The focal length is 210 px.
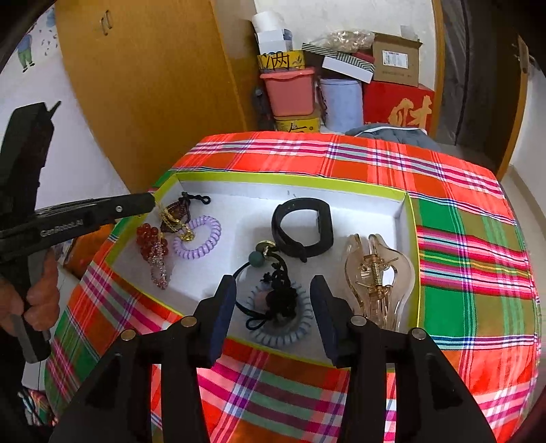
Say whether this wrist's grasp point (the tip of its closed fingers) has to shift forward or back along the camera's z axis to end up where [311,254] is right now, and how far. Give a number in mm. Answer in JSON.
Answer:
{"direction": "forward", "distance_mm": 38}

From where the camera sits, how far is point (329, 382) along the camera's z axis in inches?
4.31

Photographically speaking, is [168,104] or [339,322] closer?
[339,322]

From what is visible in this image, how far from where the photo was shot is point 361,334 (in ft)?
0.22

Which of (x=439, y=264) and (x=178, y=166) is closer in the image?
(x=439, y=264)

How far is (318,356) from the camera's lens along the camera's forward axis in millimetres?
121

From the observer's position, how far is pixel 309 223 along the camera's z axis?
0.653 ft

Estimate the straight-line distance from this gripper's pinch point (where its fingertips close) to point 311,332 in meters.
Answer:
0.05

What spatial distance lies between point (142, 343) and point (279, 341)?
94mm

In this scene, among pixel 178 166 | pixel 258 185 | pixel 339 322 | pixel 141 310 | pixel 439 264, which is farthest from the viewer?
pixel 178 166

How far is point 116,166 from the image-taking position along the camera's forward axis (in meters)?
0.87

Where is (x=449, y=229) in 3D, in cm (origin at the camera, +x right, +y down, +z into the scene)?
(18.7, 0.1, 16.2)

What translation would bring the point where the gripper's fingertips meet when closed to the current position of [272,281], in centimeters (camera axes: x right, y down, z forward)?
(0.0, 0.1, 1.8)

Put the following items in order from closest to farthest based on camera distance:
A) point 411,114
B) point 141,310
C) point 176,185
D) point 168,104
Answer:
point 141,310, point 176,185, point 168,104, point 411,114

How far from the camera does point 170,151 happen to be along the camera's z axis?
2.524 ft

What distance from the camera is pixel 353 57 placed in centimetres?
60.1

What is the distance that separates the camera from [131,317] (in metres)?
0.16

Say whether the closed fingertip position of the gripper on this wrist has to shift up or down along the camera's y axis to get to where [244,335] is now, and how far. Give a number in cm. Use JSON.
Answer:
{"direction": "down", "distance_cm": 4.3}

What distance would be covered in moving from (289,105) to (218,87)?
0.34 meters

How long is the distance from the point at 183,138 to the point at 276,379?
828mm

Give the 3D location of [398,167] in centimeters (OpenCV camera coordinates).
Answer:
(16.9, -8.2, 23.6)

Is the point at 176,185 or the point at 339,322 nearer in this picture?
the point at 339,322

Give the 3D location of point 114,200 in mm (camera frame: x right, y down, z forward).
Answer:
(-130, -24, 136)

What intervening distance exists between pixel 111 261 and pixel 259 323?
0.17 metres

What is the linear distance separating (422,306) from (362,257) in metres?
0.08

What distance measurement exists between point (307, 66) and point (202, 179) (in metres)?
0.80

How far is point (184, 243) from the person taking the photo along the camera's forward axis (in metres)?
0.21
